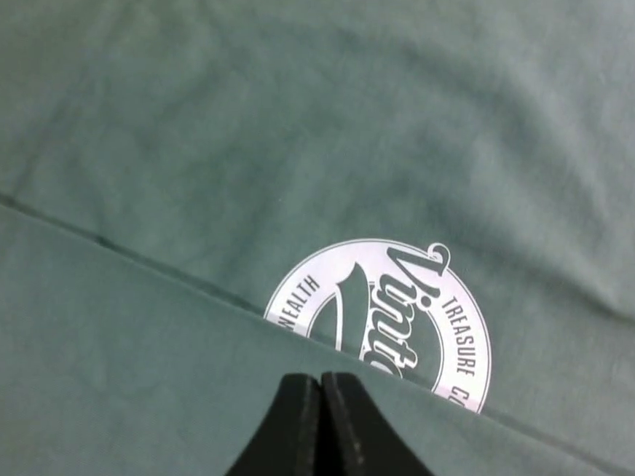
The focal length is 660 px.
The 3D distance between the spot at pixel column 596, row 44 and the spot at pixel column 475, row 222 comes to 9 centimeters.
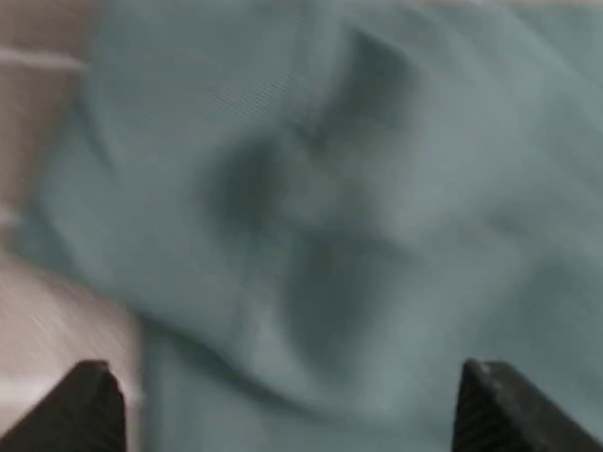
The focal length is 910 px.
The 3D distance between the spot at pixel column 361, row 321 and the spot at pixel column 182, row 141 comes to 6 centimeters.
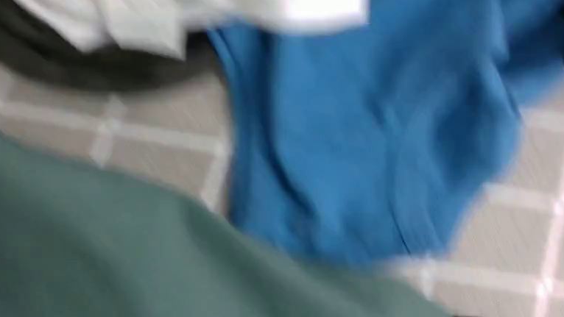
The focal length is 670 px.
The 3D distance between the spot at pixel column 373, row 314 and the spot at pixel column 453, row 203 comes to 5 centimeters.
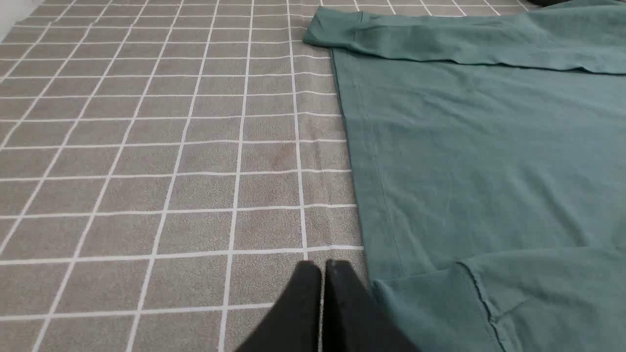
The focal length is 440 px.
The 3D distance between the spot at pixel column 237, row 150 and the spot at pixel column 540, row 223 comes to 23 centimeters.
